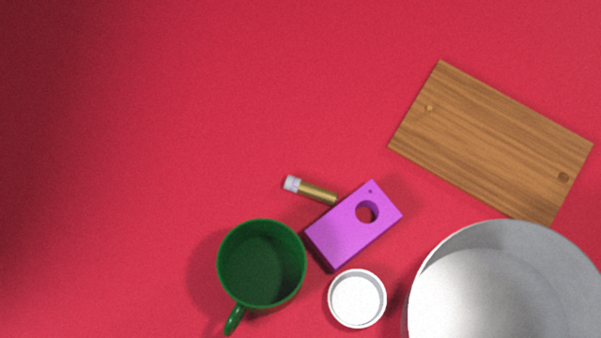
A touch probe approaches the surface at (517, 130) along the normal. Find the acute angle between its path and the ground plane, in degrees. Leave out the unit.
90
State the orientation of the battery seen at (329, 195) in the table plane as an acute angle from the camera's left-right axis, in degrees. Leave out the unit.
21
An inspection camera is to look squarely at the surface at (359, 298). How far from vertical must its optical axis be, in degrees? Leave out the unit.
0
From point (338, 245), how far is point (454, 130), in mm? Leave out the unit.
213
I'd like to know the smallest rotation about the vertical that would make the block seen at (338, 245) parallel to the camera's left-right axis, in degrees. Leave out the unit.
38
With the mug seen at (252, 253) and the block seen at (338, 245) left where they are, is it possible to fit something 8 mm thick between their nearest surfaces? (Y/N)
Y.
